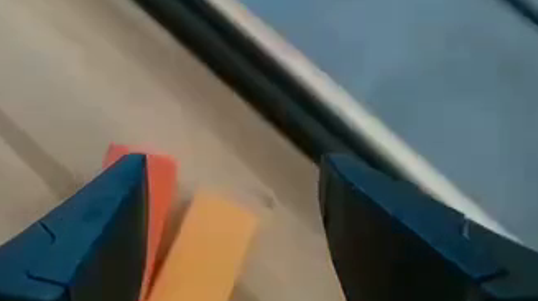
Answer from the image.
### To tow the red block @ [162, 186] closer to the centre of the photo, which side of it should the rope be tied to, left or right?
right

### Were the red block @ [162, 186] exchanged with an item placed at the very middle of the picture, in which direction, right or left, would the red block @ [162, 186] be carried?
right

